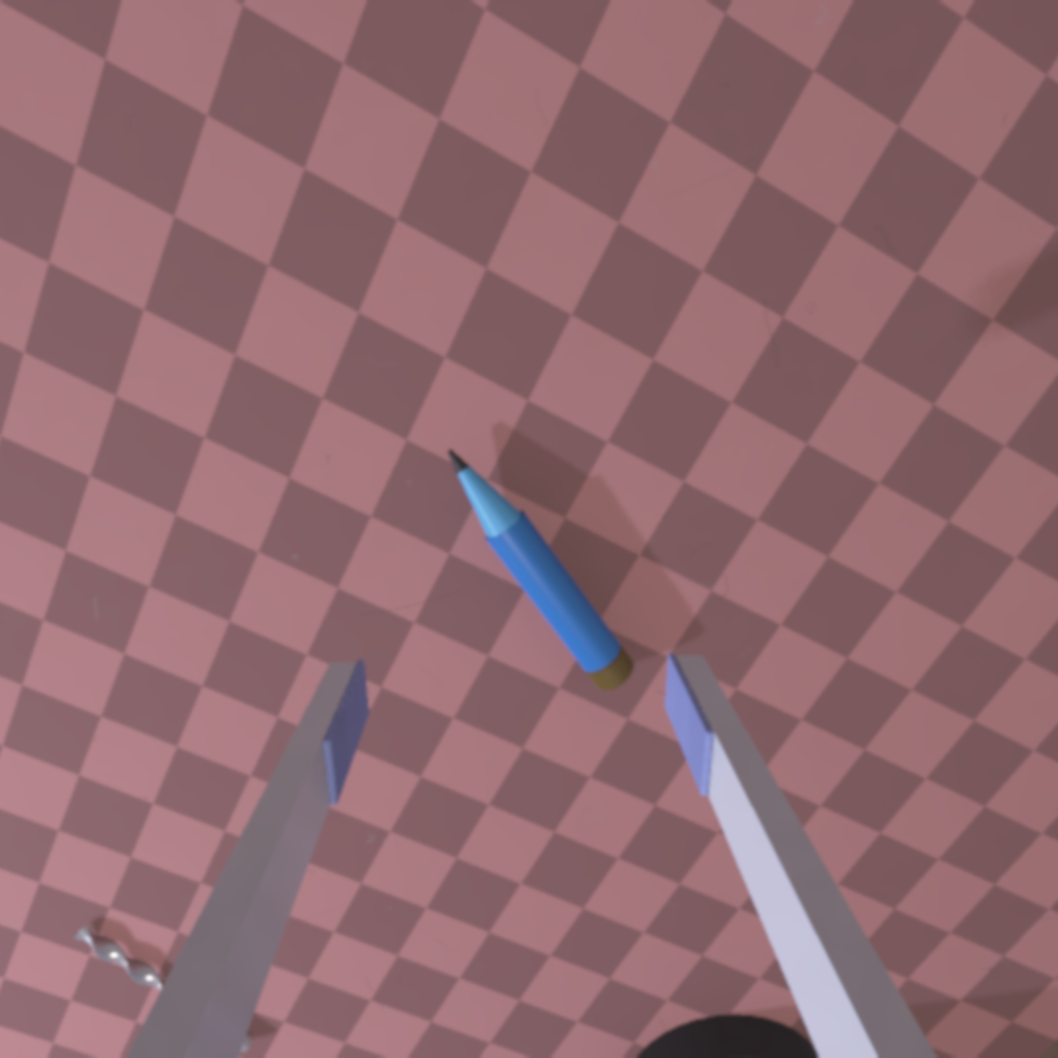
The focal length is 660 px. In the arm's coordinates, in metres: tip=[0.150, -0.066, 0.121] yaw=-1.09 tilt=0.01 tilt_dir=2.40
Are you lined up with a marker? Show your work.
Marker: at (545, 580)
Going straight down, the gripper lands at: (516, 572)
Gap right in the picture ≈ 0.009 m
Gap up in the picture ≈ -0.002 m
Picture right, in the arm's axes = (cos(yaw), sin(yaw)) = (cos(-1.09), sin(-1.09)) = (0.462, -0.887)
Picture up, in the arm's axes = (-sin(yaw), cos(yaw)) = (0.887, 0.462)
Move = gap right · picture right + gap up · picture up = 0.009 · (0.462, -0.887) + (-0.002) · (0.887, 0.462) = (0.002, -0.009) m
Goal = tip + move = (0.150, -0.066) + (0.002, -0.009) = (0.152, -0.075) m
Length of the move = √(0.002² + (-0.009)²) = 0.009 m
Lined up (within 0.02 m)? 0.009 < 0.02, so yes
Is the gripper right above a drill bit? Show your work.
Drill bit: at (132, 966)
Going straight down, the gripper lands at: (516, 572)
Gap right in the picture ≈ -0.157 m
Gap up in the picture ≈ -0.172 m
Picture right, in the arm's axes = (cos(yaw), sin(yaw)) = (cos(-1.09), sin(-1.09)) = (0.462, -0.887)
Picture up, in the arm's axes = (-sin(yaw), cos(yaw)) = (0.887, 0.462)
Move = gap right · picture right + gap up · picture up = -0.157 · (0.462, -0.887) + (-0.172) · (0.887, 0.462) = (-0.225, 0.060) m
Goal = tip + move = (0.150, -0.066) + (-0.225, 0.060) = (-0.075, -0.006) m
Length of the move = √((-0.225)² + 0.060²) = 0.233 m
Lined up (within 0.02 m)? 0.233 ≥ 0.02, so no
